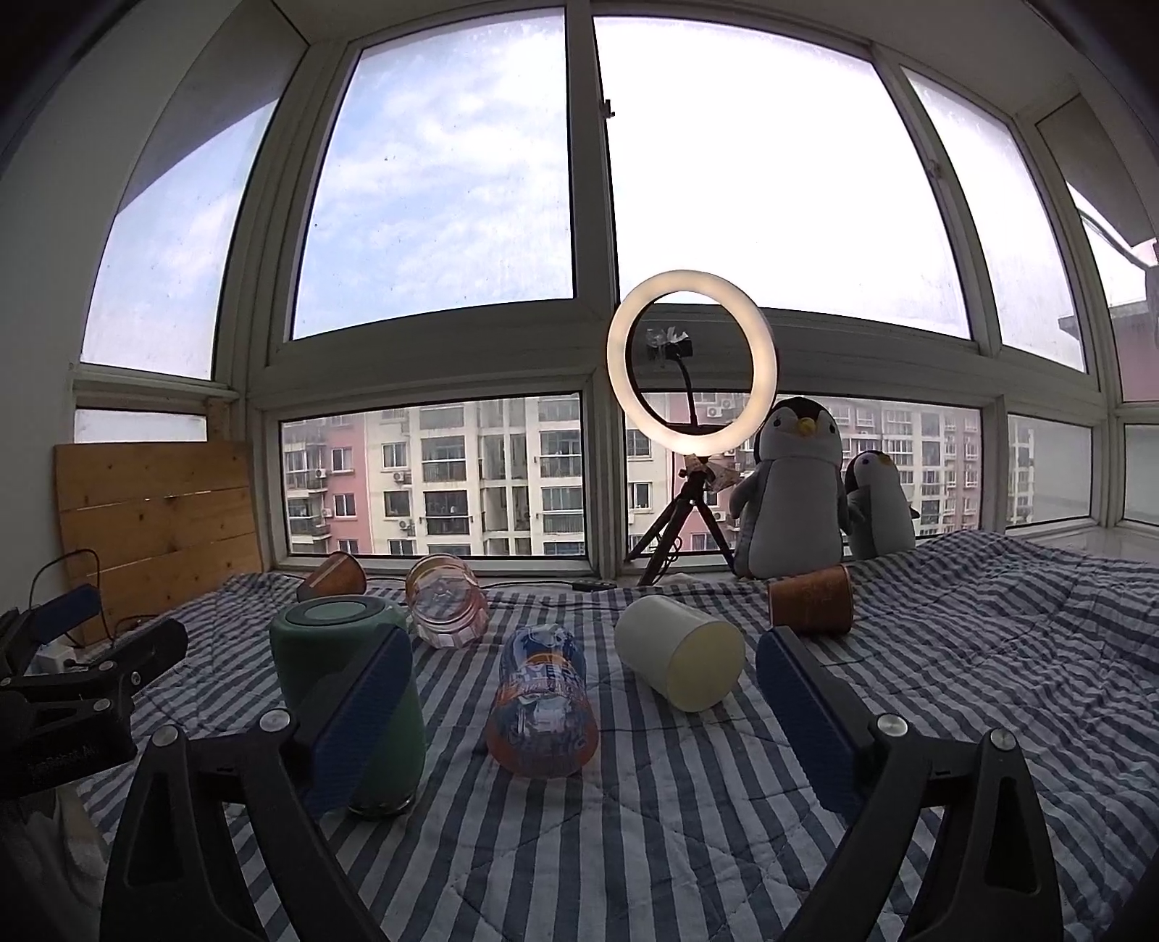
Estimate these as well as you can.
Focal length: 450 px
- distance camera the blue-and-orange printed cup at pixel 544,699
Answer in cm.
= 23.6
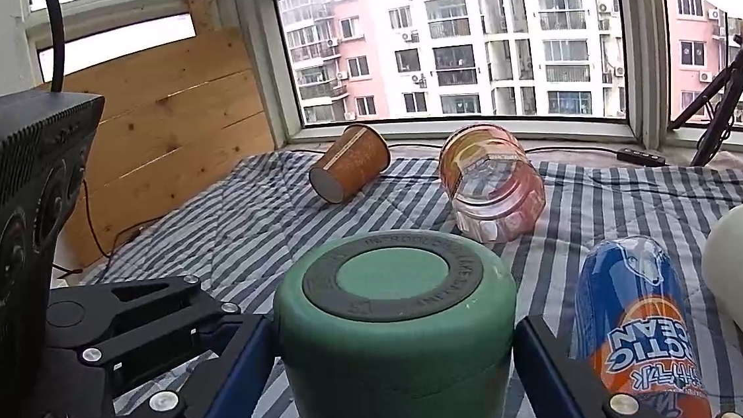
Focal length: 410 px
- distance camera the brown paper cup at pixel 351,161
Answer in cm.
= 47.1
